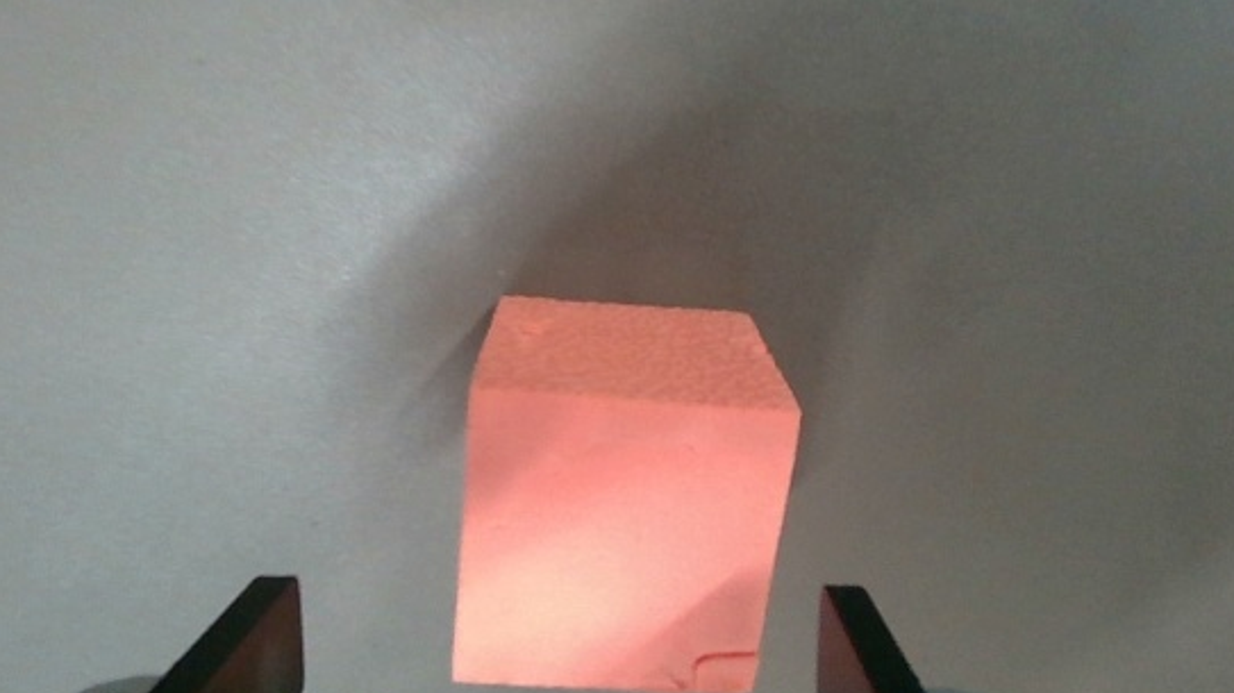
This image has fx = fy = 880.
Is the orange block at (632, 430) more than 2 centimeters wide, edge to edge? yes
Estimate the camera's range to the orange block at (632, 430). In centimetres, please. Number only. 16.0
